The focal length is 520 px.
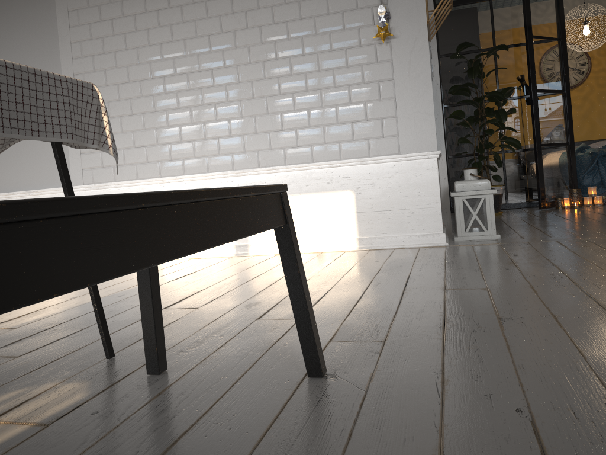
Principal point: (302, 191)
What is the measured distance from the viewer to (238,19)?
3598mm

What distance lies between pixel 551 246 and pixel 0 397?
2665 mm

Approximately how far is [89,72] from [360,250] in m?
2.42

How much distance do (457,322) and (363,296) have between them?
20.8 inches

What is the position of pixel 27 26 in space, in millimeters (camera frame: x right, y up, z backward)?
(-2155, 1292, -4096)

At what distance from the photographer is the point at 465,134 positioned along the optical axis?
5907 millimetres

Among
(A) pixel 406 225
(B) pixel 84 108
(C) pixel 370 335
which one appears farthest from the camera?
(A) pixel 406 225

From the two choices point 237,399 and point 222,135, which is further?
point 222,135

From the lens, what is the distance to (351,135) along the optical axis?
3.41 m

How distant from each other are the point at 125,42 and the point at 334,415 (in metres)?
3.49

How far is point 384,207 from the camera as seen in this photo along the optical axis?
134 inches

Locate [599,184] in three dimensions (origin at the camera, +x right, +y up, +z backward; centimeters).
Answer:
(335, 8, -592)

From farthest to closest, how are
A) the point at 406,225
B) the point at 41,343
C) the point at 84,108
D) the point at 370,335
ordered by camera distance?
the point at 406,225
the point at 41,343
the point at 370,335
the point at 84,108

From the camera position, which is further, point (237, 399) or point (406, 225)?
point (406, 225)

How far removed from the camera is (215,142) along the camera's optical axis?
145 inches

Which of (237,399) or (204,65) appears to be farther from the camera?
(204,65)

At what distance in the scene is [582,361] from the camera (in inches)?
46.6

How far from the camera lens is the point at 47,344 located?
1.73 metres

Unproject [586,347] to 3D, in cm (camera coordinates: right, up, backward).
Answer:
(69, -38, -128)

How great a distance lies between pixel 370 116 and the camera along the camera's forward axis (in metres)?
3.38

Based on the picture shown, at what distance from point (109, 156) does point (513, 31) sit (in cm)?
443

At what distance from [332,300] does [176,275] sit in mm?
1277

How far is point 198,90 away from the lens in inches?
145
